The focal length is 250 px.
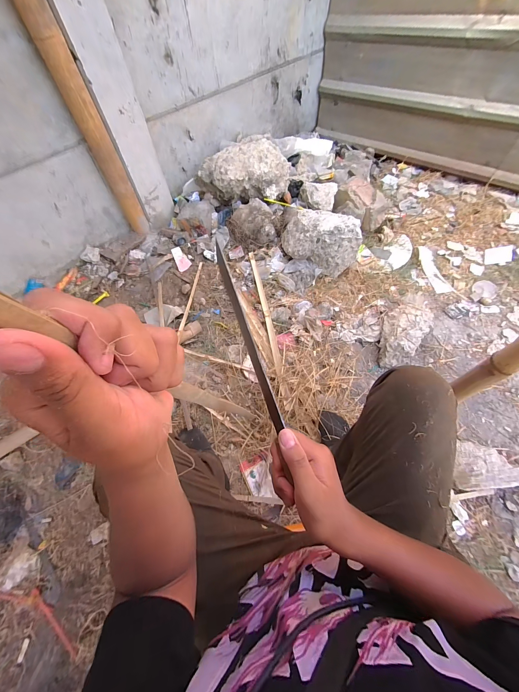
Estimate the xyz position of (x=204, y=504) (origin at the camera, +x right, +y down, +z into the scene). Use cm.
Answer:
(-8.1, 23.3, 36.9)

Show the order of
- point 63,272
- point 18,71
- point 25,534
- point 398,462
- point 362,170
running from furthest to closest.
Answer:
1. point 362,170
2. point 63,272
3. point 18,71
4. point 25,534
5. point 398,462

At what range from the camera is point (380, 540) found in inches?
10.73

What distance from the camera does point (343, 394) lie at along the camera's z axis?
884mm

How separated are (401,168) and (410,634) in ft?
6.562

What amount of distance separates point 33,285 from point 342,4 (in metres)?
2.078

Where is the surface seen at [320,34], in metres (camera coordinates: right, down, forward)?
(0.334, -1.715, 1.382)

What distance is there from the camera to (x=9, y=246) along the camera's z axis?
1.047m

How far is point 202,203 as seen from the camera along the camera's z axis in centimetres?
134.3

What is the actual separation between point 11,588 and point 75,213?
1347 millimetres

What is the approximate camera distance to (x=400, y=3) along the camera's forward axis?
116.2cm

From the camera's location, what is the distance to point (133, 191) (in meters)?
1.198

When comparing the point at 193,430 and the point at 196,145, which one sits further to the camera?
the point at 196,145

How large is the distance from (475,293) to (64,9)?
5.766 ft

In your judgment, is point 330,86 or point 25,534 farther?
point 330,86

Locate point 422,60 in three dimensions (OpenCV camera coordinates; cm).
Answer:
(80.8, -141.4, 124.1)

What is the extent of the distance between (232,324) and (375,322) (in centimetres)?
59.5

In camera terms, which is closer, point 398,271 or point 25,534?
point 25,534

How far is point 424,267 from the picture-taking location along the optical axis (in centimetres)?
116.7

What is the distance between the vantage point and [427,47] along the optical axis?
47.32 inches

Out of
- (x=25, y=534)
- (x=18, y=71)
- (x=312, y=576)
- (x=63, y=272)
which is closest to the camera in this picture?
(x=312, y=576)

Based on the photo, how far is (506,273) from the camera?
1.114 metres

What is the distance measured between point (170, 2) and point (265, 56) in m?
0.534
